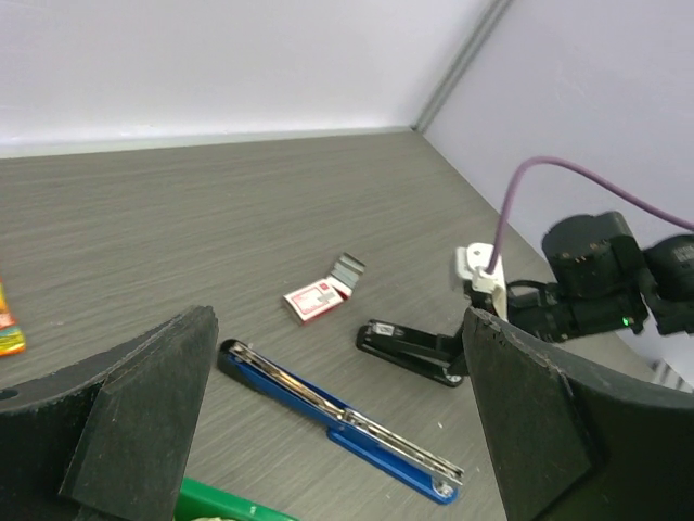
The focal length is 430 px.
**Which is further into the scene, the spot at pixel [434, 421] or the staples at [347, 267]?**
The staples at [347, 267].

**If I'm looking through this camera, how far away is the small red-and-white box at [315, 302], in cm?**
52.0 centimeters.

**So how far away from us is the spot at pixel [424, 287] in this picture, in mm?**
651 millimeters.

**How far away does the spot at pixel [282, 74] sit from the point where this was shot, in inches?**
27.0 inches.

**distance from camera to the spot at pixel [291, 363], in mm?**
466 millimeters.

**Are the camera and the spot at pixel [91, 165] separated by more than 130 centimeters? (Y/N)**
N.

